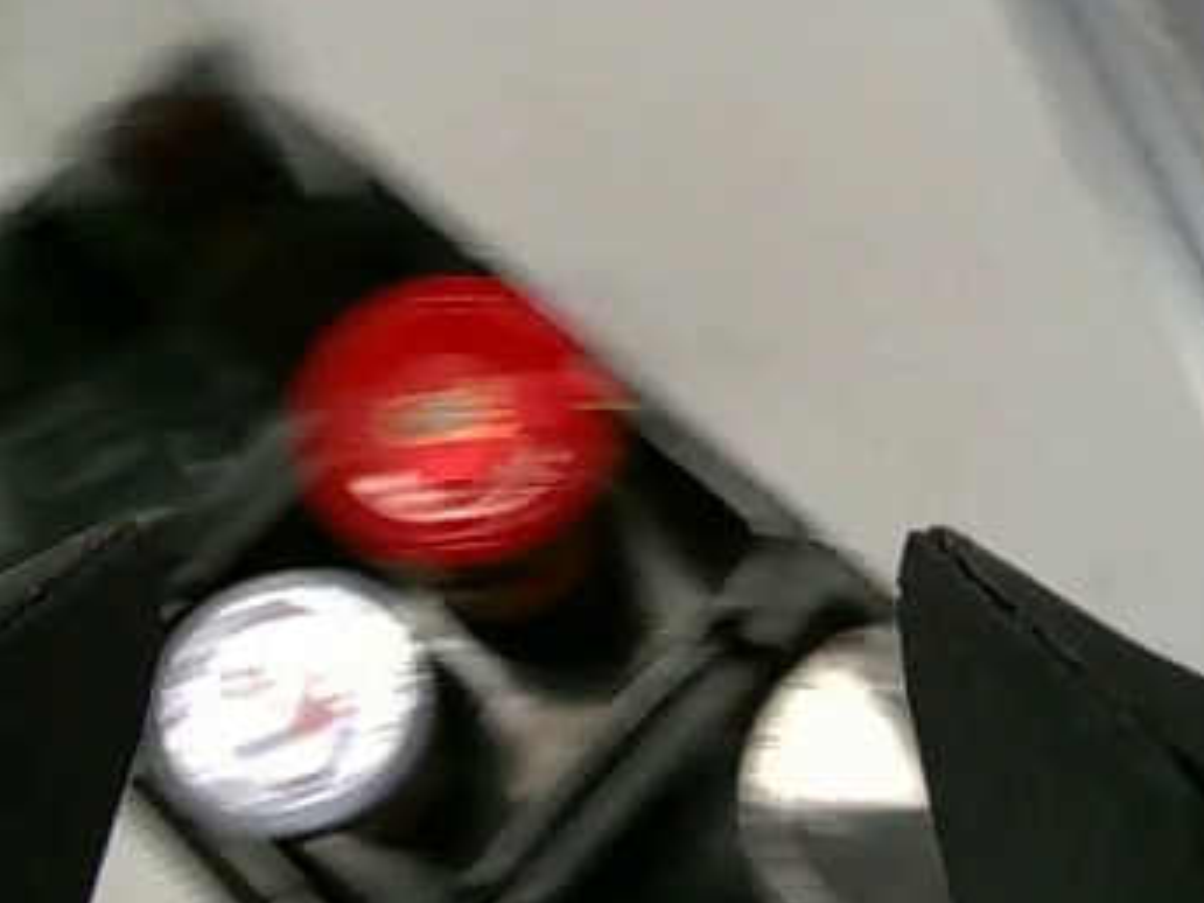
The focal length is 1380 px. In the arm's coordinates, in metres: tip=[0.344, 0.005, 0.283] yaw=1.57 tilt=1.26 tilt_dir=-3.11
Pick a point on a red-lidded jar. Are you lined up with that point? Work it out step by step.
Red-lidded jar: pixel (463, 432)
Where the gripper would land if it went straight down: (641, 758)
Gap right in the image ≈ -0.032 m
Gap up in the image ≈ 0.059 m
Image right, in the arm's axes = (cos(yaw), sin(yaw)) = (cos(1.57), sin(1.57)) = (0.001, 1.000)
Image up, in the arm's axes = (-sin(yaw), cos(yaw)) = (-1.000, 0.001)
Move = gap right * image right + gap up * image up = -0.032 * (0.001, 1.000) + 0.059 * (-1.000, 0.001) = (-0.059, -0.032) m
Goal = tip + move = (0.344, 0.005) + (-0.059, -0.032) = (0.285, -0.027) m
Length of the move = sqrt((-0.059)^2 + (-0.032)^2) = 0.067 m
Lined up (within 0.02 m)? 0.067 >= 0.02, so no
